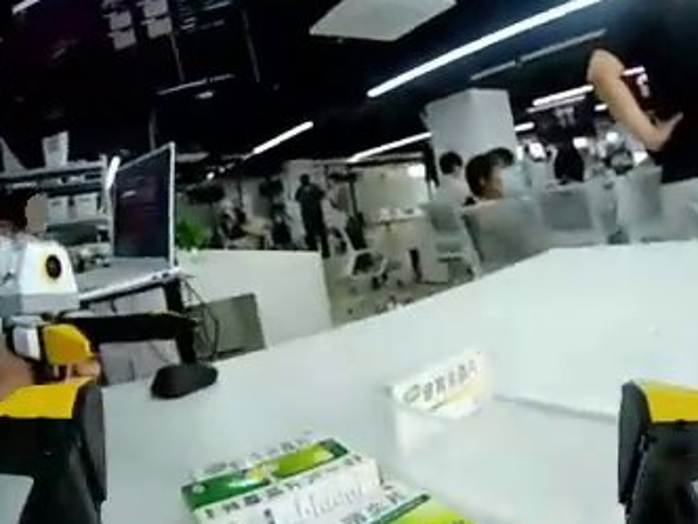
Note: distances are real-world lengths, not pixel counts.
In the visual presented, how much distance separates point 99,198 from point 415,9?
3362 mm

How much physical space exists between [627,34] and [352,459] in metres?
1.439

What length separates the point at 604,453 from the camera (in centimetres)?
28.7

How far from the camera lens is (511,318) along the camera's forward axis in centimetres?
68.1

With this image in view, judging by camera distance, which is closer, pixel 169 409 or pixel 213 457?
pixel 213 457

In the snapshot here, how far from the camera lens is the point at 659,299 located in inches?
22.46

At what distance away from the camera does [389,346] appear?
2.203ft

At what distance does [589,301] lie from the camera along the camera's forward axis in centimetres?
66.1

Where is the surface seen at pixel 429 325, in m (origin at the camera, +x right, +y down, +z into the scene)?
(0.136, 0.109, 0.743)

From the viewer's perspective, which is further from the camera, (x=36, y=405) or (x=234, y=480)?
(x=234, y=480)

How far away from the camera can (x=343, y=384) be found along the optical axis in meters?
0.554

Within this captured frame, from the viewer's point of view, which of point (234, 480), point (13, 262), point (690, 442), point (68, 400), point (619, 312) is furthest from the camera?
point (619, 312)

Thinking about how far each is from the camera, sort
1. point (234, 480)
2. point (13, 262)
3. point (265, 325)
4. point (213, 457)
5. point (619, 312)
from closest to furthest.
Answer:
1. point (234, 480)
2. point (13, 262)
3. point (213, 457)
4. point (619, 312)
5. point (265, 325)

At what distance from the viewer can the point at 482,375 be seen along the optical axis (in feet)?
1.363

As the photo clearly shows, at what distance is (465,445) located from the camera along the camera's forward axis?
0.362 meters

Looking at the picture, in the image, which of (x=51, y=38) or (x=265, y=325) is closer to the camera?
(x=51, y=38)

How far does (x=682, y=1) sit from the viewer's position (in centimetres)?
88.7

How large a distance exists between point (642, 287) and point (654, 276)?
7.0 cm

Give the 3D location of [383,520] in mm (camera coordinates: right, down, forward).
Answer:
(20, 160, 240)

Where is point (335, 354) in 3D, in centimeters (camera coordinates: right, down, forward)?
(-2.1, 14.2, 67.2)

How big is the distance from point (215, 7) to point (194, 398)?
2.408 ft

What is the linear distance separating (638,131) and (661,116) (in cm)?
11.1

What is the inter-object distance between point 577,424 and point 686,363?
159 millimetres
